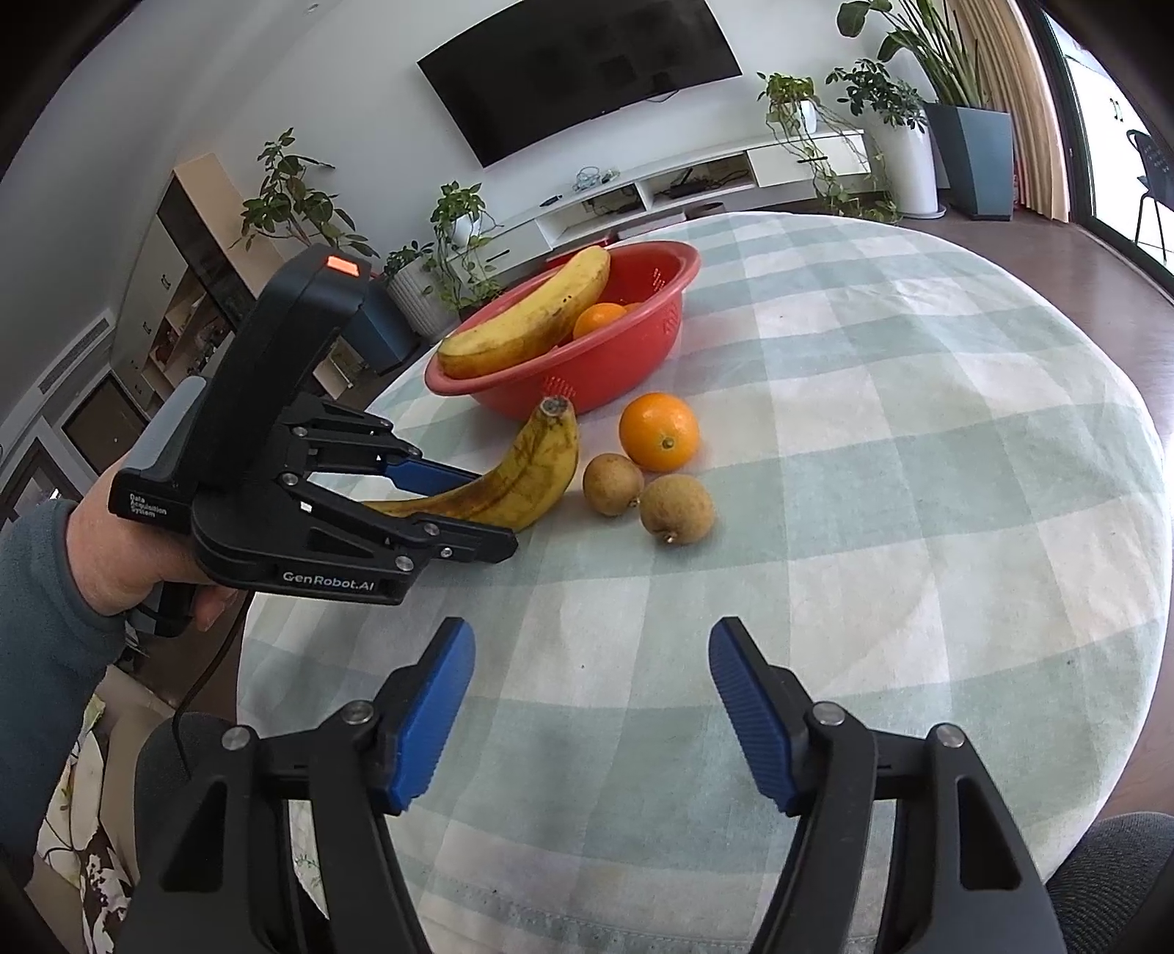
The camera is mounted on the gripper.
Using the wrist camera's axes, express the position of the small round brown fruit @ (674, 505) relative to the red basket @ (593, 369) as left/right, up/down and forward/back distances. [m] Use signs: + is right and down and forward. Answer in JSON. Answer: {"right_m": 0.029, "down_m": 0.071, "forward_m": -0.064}
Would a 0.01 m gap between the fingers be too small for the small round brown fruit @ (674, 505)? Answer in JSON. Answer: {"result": true}
